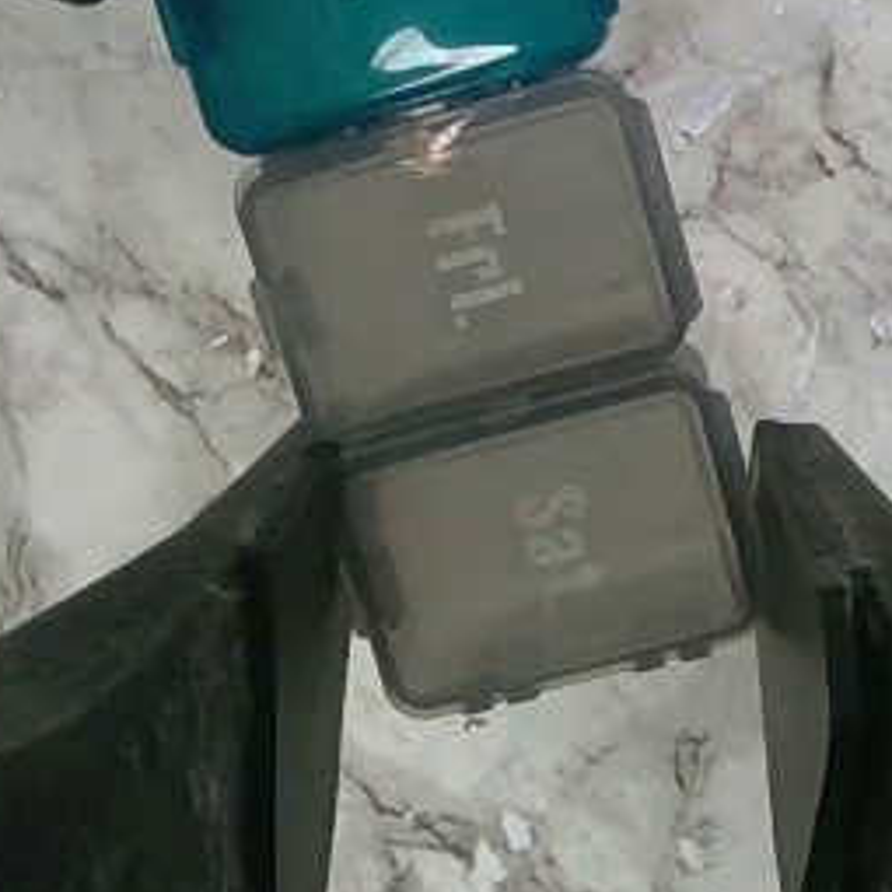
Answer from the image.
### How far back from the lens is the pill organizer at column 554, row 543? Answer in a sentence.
The scene depth at the pill organizer at column 554, row 543 is 130mm.

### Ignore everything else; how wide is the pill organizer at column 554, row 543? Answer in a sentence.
The estimated width of the pill organizer at column 554, row 543 is 26mm.

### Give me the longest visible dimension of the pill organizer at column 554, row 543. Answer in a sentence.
The physical length of the pill organizer at column 554, row 543 comes to roughly 38mm.

